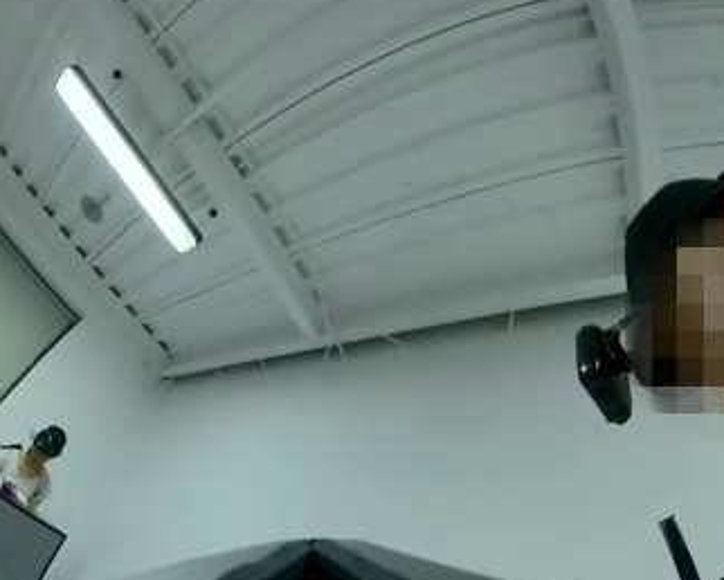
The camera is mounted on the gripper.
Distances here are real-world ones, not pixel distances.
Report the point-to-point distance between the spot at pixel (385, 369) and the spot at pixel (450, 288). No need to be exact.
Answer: 0.5 meters
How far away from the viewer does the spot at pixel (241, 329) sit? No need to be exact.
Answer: 2.3 meters
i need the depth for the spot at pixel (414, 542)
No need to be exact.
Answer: 0.9 meters
